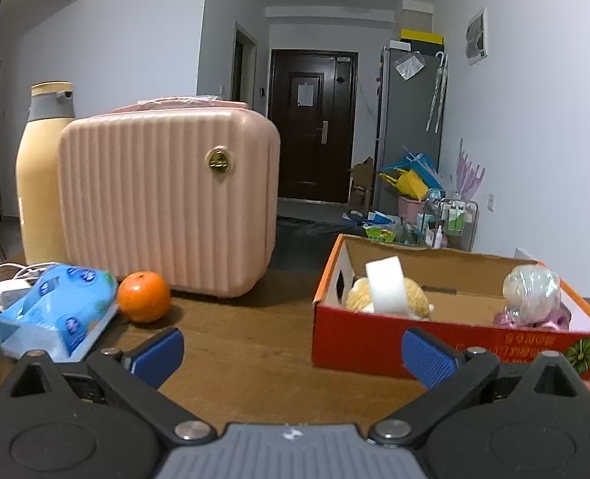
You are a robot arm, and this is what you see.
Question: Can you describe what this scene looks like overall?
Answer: A wooden-looking tabletop in a home holds several items, including a ridged pink case, an orange fruit, a blue packet and an open red-edged box. Behind it, the room leads to a dark door, with a tall grey cabinet or fridge and assorted household things near the right wall. Part of a black gripper with blue pads shows along the bottom.

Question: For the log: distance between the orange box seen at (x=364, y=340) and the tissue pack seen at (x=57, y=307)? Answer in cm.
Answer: About 28.9 centimeters.

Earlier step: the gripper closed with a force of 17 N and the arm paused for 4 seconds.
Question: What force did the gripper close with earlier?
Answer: 17 N

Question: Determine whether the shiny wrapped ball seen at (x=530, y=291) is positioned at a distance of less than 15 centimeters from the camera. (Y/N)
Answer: N.

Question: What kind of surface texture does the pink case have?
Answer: It has vertical ridges running down its sides.

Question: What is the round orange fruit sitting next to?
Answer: It sits on the table beside the blue packet, in front of the pink case.

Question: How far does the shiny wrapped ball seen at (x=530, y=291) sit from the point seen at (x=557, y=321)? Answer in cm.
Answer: About 7.0 centimeters.

